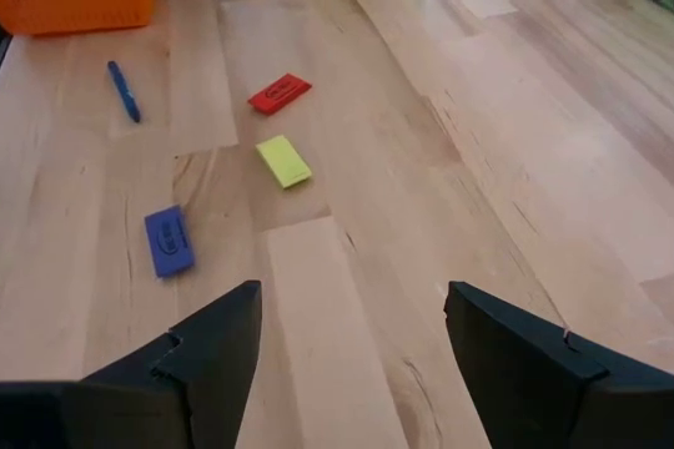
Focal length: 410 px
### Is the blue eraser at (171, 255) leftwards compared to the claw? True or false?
true

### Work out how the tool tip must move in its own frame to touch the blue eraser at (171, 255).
0.092 metres left, 0.037 metres down, 0.105 metres forward

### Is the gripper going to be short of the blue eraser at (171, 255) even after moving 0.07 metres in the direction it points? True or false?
true

